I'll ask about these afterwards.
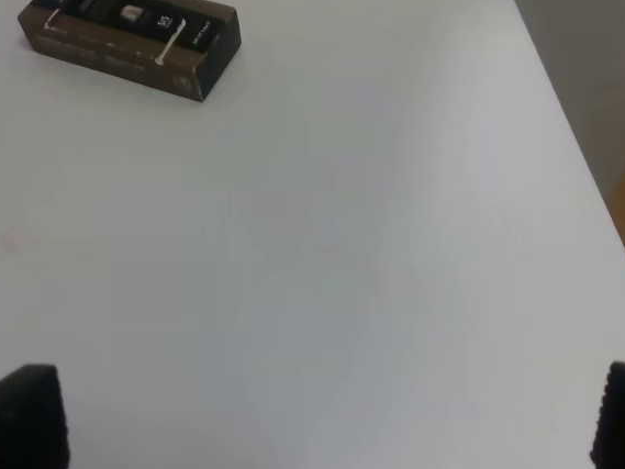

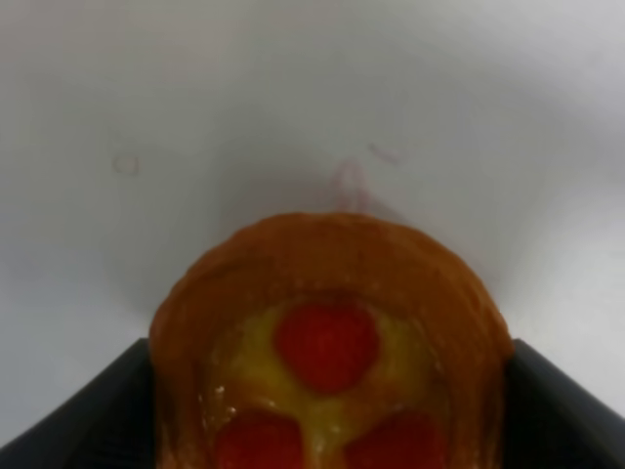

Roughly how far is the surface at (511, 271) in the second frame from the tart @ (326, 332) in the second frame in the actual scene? 4.2 centimeters
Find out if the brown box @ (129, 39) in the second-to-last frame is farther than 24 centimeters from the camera yep
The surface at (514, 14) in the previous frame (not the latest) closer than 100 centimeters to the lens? yep
